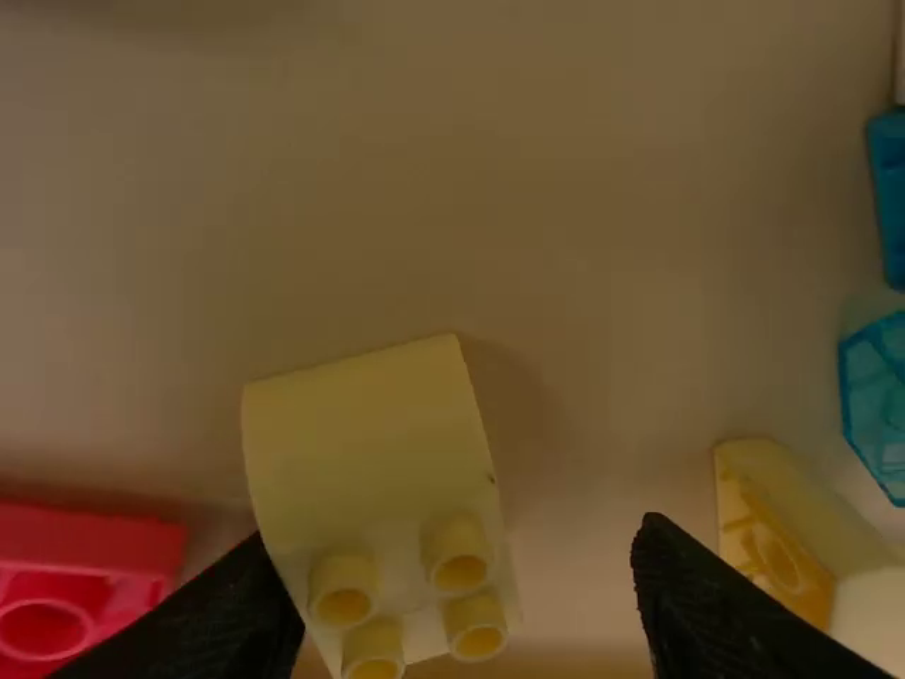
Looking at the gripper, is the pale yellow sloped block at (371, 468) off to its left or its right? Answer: Left, no doubt.
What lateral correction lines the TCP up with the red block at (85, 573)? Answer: Looks like 5.4 cm left.
